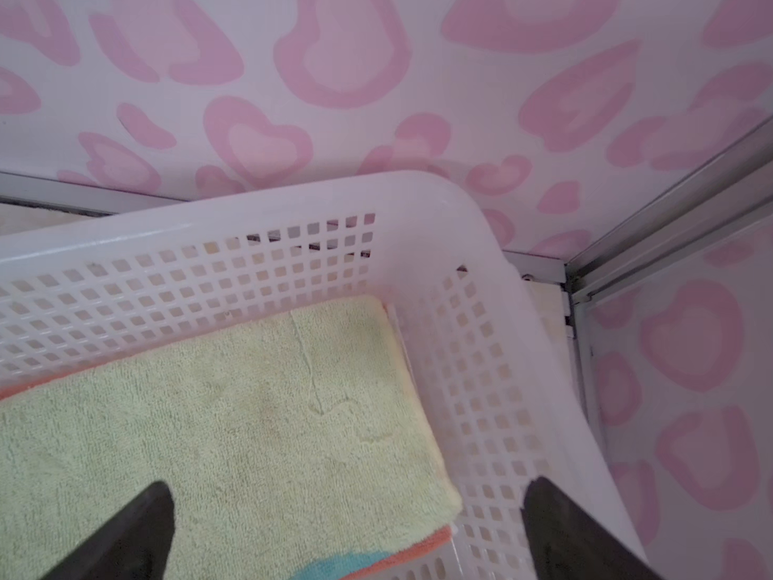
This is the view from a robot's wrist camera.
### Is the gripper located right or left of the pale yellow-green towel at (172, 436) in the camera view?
right

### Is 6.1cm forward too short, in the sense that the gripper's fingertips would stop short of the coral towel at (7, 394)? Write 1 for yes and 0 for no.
1

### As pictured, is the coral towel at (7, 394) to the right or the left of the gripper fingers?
left

